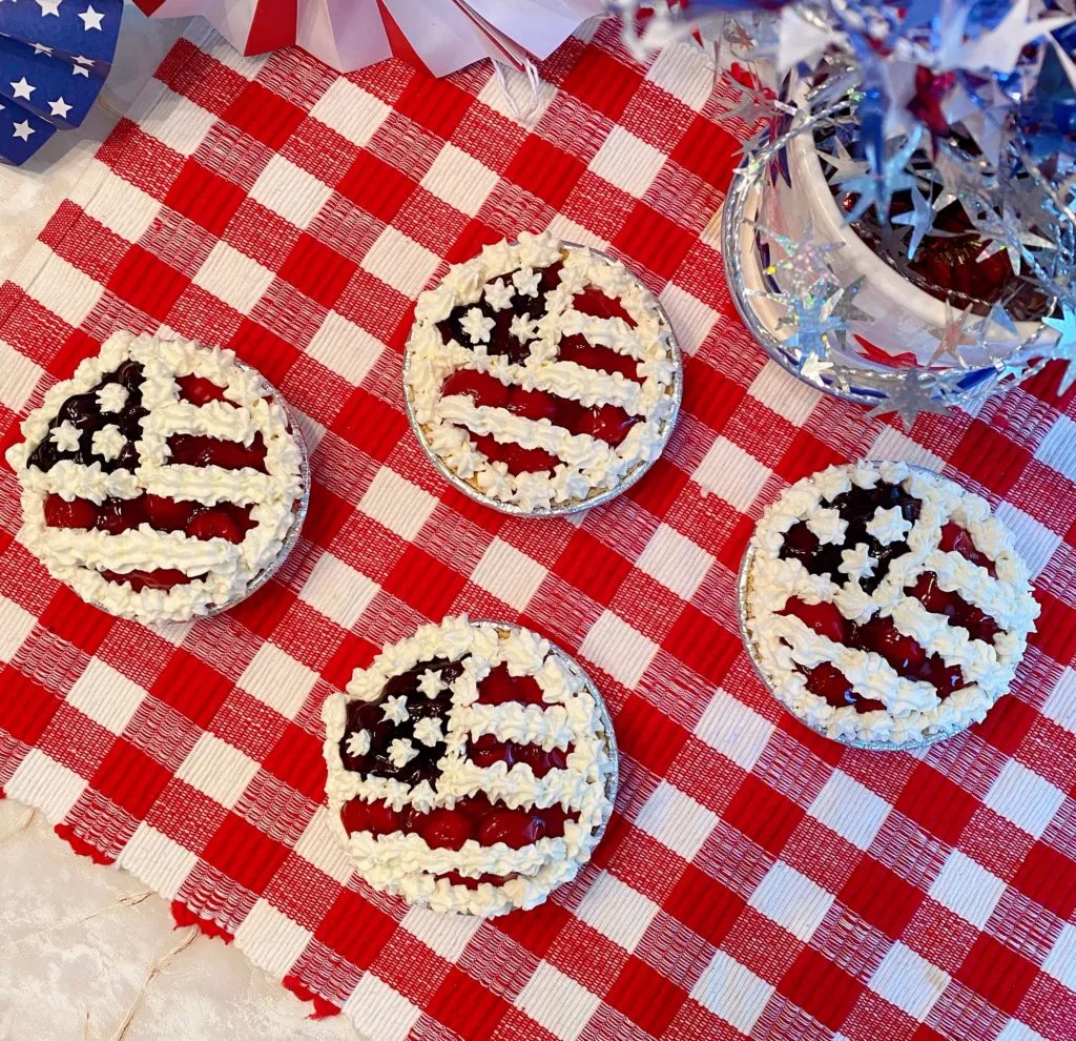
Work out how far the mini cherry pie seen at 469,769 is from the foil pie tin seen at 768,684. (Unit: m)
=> Approximately 0.133 meters.
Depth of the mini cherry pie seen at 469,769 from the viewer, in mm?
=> Approximately 694 millimeters.
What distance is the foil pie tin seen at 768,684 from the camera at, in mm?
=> Approximately 717 millimeters.
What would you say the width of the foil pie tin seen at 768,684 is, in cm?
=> Approximately 12.0 centimeters.
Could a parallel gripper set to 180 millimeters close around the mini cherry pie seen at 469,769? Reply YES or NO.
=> YES.
